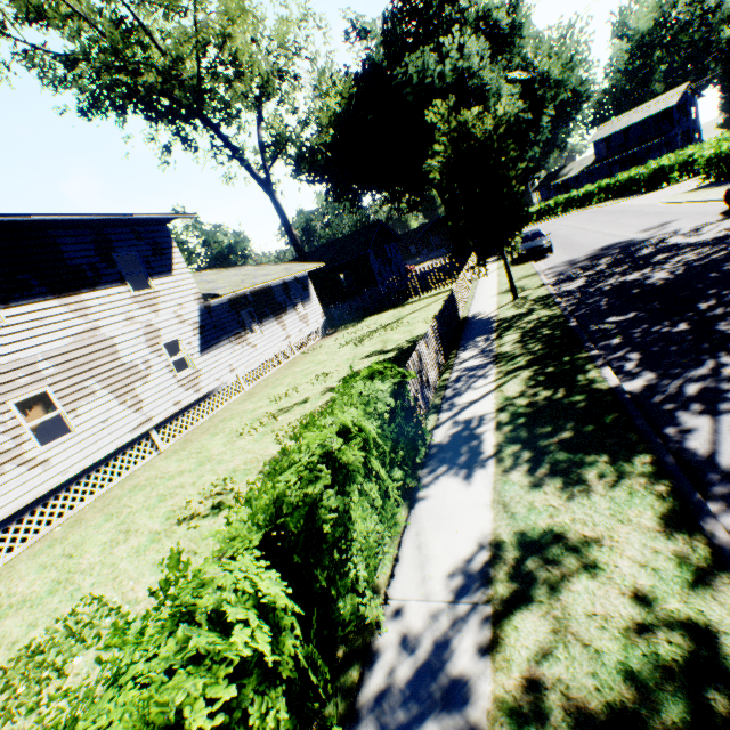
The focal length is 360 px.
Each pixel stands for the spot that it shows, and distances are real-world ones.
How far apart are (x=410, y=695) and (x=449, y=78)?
37.4 meters

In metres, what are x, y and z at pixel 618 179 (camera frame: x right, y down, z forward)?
(28.12, -20.53, 40.44)

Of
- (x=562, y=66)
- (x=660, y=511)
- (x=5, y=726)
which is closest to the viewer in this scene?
(x=660, y=511)

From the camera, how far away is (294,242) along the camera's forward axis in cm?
2870

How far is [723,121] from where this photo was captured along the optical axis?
242 feet

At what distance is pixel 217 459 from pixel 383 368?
6.57 metres

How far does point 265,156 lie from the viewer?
1083 inches

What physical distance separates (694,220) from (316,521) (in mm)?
21565

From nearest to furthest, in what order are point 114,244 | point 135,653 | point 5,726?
point 135,653, point 5,726, point 114,244

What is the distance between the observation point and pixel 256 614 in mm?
2631

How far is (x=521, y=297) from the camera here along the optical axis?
14.6 m

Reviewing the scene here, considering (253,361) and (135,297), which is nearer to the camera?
(135,297)

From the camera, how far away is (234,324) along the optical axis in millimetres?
17875

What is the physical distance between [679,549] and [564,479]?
138 cm

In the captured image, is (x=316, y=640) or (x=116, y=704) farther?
(x=316, y=640)

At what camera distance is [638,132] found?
52719 mm

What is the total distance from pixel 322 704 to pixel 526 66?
156 feet

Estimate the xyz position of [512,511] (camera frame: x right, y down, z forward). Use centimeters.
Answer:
(182, 181, 451)

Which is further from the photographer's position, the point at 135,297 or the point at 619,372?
the point at 135,297

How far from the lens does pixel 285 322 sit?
71.3ft

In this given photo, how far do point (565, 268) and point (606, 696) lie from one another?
1777 cm

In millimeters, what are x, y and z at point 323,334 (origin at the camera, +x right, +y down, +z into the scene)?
(-2903, -2108, 25453)

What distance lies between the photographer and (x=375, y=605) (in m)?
3.79
